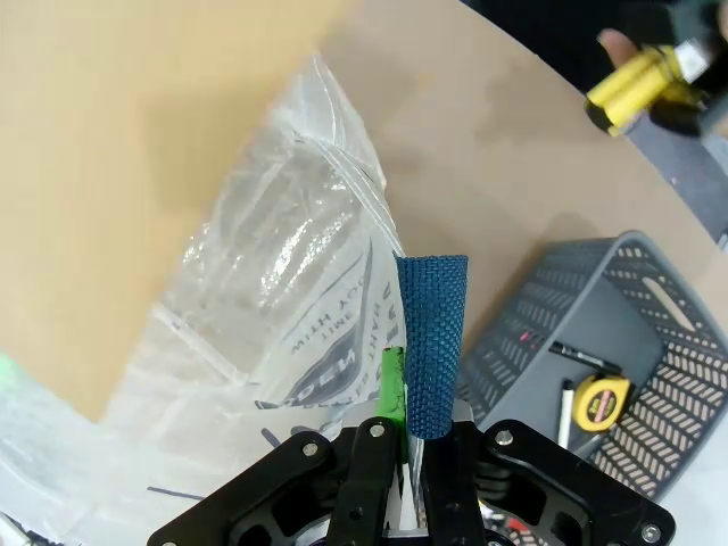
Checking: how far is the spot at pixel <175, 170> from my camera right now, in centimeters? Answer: 36.0
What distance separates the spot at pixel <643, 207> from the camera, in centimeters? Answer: 36.9
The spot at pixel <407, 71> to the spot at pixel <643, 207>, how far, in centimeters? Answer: 28.6
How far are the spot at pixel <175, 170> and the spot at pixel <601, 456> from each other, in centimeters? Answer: 54.7
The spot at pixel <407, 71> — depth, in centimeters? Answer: 35.2
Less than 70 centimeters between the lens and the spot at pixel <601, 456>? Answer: yes
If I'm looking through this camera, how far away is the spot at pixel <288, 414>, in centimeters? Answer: 39.1
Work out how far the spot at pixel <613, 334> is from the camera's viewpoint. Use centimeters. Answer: 38.1
